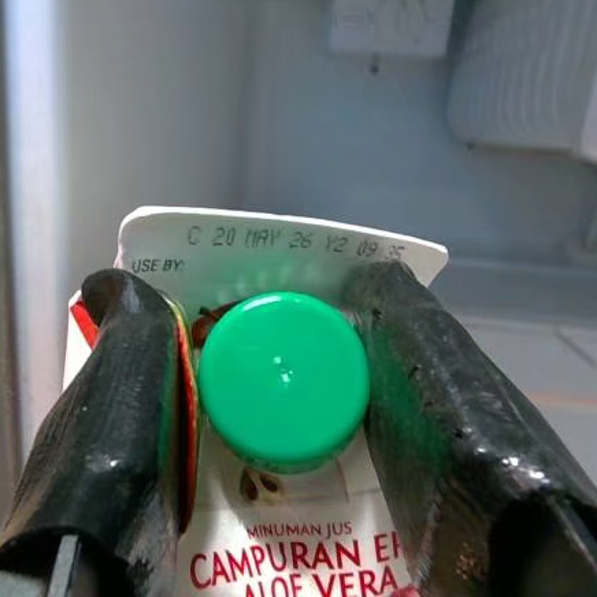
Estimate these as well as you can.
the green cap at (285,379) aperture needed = 2.6 centimetres
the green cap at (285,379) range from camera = 8.3 centimetres
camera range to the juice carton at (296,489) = 9.1 centimetres
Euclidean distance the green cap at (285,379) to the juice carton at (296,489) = 2.2 centimetres
